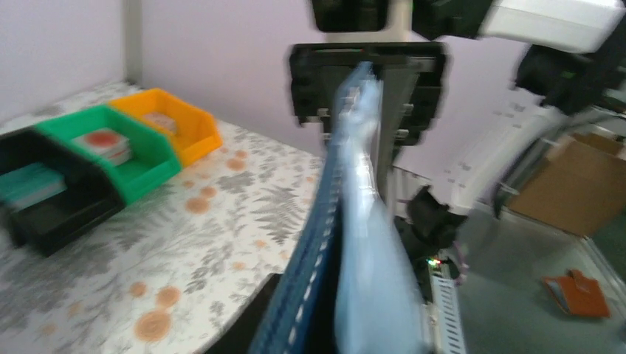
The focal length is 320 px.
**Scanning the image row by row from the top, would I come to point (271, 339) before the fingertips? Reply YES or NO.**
NO.

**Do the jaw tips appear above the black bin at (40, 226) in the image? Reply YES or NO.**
NO.

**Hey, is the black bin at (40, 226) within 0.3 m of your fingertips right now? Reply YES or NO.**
NO.

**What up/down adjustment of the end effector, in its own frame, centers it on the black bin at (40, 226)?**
0.148 m down.

